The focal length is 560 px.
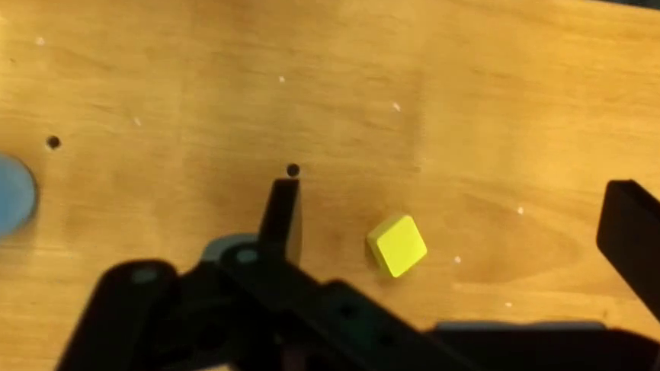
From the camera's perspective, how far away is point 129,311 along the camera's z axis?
0.10m

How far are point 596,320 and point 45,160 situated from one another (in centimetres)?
39.8

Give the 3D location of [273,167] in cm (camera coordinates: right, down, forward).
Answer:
(-3.8, -1.2, 38.8)

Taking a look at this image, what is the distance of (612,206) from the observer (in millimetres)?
153

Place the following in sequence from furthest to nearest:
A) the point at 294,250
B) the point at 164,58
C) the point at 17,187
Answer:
the point at 164,58 > the point at 17,187 > the point at 294,250

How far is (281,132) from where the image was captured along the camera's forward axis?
1.275 feet

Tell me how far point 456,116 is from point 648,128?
0.15 metres

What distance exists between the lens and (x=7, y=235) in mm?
377

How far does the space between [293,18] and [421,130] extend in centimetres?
12.1

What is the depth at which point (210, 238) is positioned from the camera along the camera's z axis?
0.38 m

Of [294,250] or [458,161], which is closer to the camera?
[294,250]

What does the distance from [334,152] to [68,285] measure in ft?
0.64

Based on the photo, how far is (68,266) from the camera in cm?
37.9

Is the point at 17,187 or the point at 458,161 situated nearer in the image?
the point at 17,187

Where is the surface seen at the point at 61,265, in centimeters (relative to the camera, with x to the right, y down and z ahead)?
(-17.6, 5.2, 37.9)

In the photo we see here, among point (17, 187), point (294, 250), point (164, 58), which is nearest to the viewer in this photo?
point (294, 250)

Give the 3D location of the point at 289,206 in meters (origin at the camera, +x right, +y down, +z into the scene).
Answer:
(-0.010, 0.005, 0.136)

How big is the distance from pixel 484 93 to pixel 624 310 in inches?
7.44

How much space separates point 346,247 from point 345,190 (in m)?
0.04

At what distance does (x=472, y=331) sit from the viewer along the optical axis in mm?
97

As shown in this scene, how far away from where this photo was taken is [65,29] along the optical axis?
14.90 inches

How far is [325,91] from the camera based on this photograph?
391 mm
